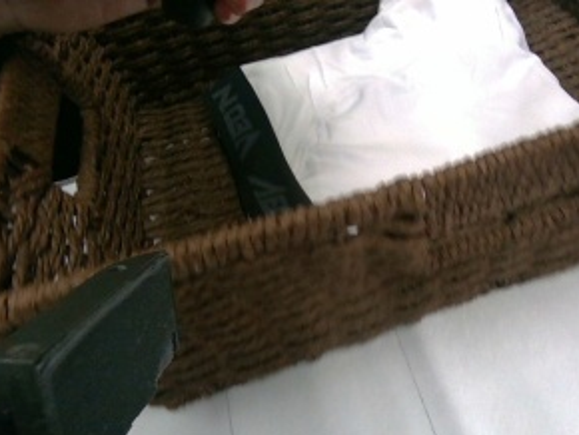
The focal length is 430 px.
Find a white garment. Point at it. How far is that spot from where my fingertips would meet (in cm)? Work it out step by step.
Where the fingertips would meet: pixel (382, 272), depth ≈ 11.2 cm
White garment: pixel (388, 102), depth ≈ 29.8 cm
Forward = object depth - fingertip depth = 29.8 - 11.2 = 18.6 cm
Right of the fingertips ≈ 1.9 cm
Down from the fingertips ≈ -10.3 cm
Total distance = √(forward² + right² + down²) = √(18.6² + 1.9² + (-10.3)²) = 21.3 cm
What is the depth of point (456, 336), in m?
0.214
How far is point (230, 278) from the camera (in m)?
0.145
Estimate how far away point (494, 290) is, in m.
0.220
